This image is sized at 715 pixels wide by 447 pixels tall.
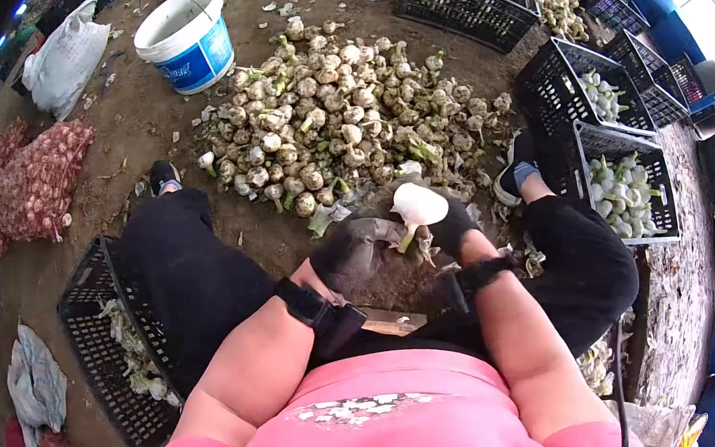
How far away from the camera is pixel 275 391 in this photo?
0.252 metres

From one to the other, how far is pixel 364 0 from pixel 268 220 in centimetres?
81.4

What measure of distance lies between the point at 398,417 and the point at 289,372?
142 mm

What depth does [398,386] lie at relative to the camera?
0.228 m

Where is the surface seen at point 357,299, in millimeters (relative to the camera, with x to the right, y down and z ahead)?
(-1, 168, 636)

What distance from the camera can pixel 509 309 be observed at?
29.8 centimetres

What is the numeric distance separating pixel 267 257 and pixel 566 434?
0.639 metres

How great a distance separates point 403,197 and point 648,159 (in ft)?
2.783

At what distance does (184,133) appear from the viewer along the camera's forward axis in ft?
2.254

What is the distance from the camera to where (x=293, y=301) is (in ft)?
1.038

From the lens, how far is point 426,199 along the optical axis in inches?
12.12

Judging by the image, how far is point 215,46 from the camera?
61.2cm

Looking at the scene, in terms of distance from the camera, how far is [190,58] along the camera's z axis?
57.5 cm

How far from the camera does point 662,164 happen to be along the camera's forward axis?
49.0 centimetres

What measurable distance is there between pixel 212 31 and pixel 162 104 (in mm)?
288

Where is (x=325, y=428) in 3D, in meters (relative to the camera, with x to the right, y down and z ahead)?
(-0.027, 0.142, 0.167)

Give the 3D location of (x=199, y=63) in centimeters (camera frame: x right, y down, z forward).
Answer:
(-43.7, -43.3, 61.7)
